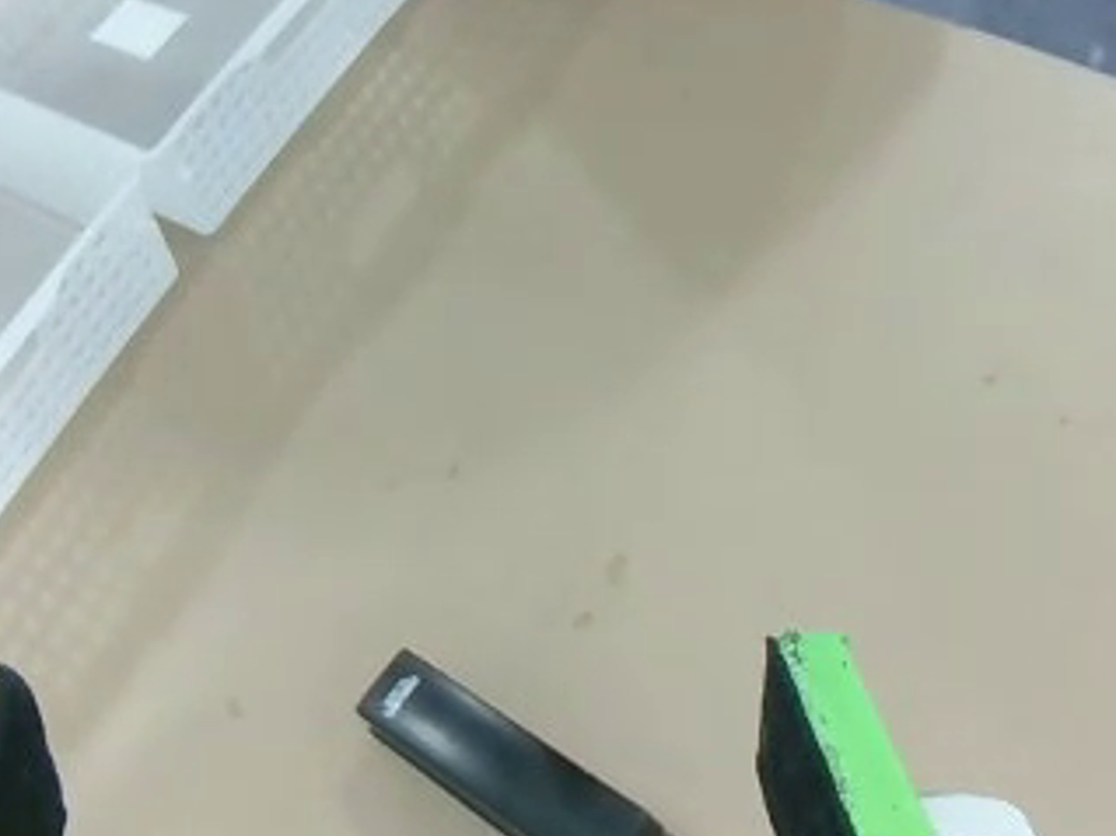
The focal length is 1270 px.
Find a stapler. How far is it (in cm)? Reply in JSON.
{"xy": [519, 785], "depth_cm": 38.9}
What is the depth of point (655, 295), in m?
0.517
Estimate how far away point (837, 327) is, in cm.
49.6
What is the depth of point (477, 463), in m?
0.493
